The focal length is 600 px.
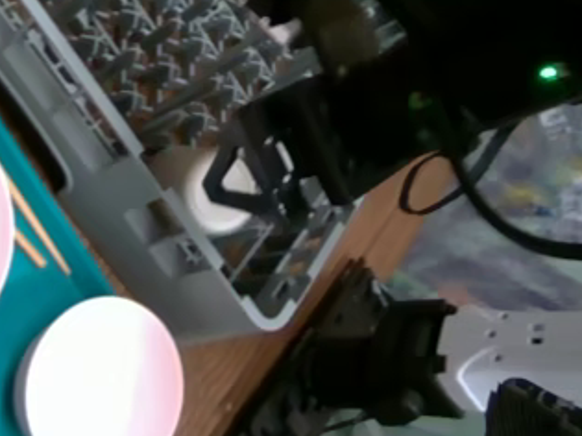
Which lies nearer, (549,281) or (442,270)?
(549,281)

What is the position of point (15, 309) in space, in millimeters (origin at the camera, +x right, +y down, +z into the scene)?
(-189, 63, 392)

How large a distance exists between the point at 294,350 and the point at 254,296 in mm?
102

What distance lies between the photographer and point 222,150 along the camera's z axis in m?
0.327

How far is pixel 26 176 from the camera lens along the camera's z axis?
40.4cm

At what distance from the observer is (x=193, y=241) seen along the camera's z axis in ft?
1.320

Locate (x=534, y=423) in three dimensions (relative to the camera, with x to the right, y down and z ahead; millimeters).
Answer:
(33, 28, 90)

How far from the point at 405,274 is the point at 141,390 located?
35.16 inches

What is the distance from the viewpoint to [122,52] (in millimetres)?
473

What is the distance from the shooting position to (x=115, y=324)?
0.400m

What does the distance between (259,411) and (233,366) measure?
4.3 centimetres

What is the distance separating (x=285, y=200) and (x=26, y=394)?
19.6 centimetres

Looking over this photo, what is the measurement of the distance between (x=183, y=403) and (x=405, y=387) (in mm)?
172

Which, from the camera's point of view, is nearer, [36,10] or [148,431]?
[36,10]

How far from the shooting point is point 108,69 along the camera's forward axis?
468 millimetres

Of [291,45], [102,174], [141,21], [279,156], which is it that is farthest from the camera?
[141,21]

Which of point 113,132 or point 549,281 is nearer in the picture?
point 113,132

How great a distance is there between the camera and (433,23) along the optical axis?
248 mm

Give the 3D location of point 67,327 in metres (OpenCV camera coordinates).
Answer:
(-0.143, 0.070, 0.370)

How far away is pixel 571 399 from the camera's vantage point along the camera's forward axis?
40.7 cm

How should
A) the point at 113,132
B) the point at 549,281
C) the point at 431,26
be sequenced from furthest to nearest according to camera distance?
the point at 549,281
the point at 113,132
the point at 431,26

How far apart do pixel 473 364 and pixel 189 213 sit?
0.220 metres

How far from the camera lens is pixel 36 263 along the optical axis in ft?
1.332
